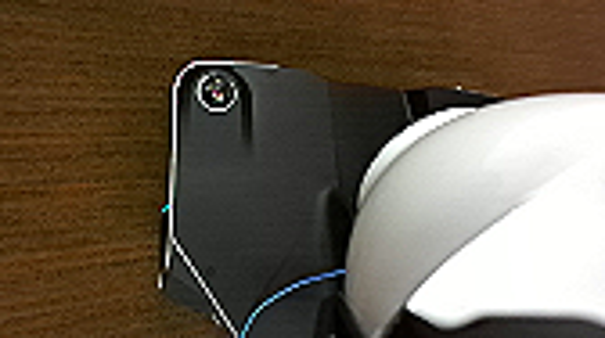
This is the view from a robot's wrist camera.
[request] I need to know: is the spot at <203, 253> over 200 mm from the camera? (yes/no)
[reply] yes
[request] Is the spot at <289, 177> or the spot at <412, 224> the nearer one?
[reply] spot at <412, 224>
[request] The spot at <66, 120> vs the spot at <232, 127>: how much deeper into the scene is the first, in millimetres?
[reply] 118
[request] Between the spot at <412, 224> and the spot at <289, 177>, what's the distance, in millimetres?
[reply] 329
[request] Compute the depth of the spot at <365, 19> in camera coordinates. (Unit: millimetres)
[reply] 854
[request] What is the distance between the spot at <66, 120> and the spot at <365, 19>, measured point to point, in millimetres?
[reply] 712
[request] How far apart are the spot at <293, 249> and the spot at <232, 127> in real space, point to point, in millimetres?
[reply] 185
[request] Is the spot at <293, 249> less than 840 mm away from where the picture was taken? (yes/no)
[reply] yes
